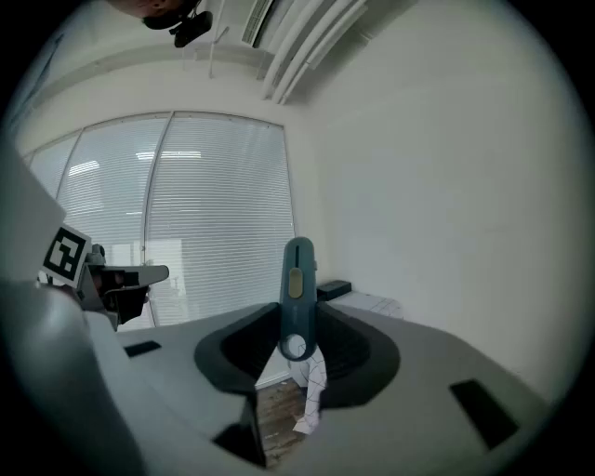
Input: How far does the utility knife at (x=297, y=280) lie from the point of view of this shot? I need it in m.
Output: The utility knife at (x=297, y=280) has a depth from the camera of 0.109 m.
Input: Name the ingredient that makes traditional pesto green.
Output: Basil leaves
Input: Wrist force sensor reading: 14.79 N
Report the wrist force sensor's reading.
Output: 14.79 N
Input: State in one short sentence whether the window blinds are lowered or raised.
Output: The window blinds are lowered.
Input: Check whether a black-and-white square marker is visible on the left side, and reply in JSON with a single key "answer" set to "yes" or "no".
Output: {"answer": "yes"}
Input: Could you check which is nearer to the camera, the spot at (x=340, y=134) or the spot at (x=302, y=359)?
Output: Measured from the camera, the closer of the spot at (x=340, y=134) and the spot at (x=302, y=359) is the spot at (x=302, y=359).
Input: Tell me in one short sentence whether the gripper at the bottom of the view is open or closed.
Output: The gripper is closed around an object.
